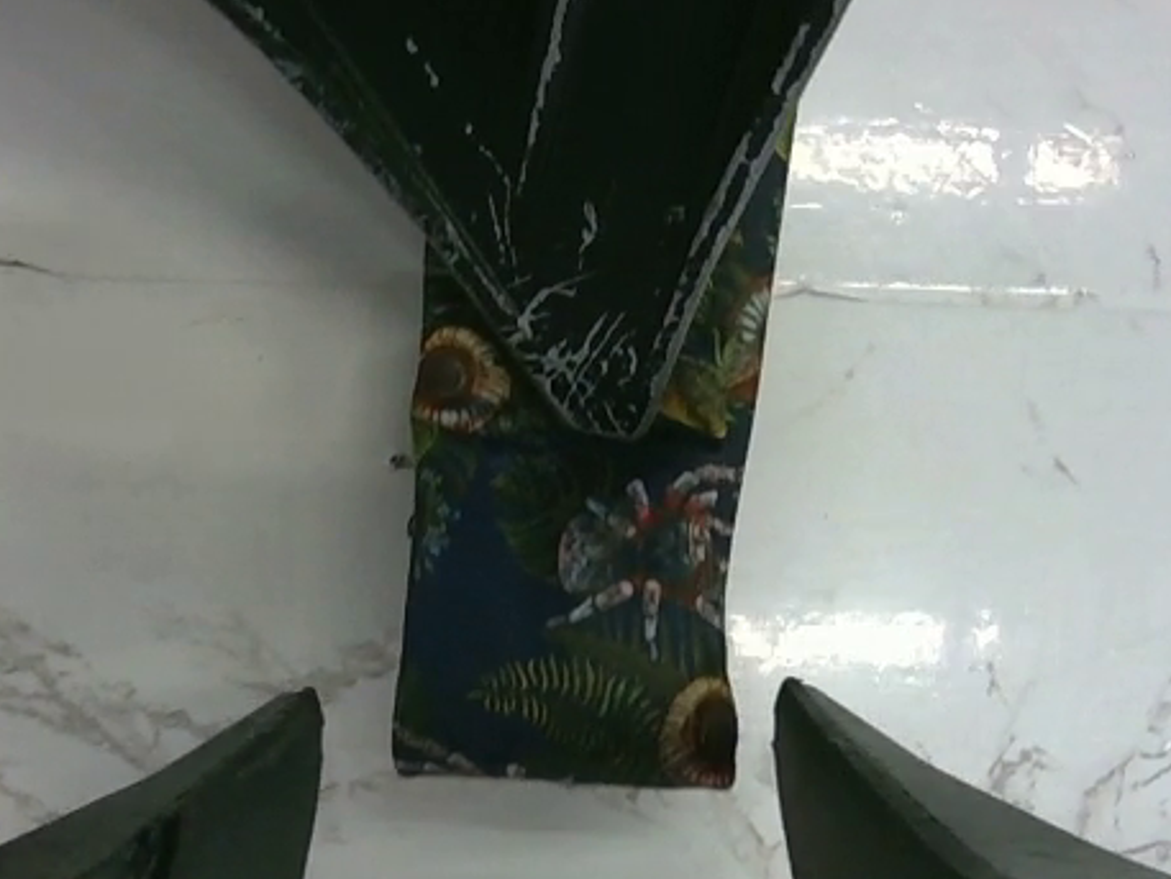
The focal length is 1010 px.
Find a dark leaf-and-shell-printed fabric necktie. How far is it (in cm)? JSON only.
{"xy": [567, 649], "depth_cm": 13.8}
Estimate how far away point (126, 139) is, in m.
0.15
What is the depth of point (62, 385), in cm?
15.5
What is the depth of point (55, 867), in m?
0.08
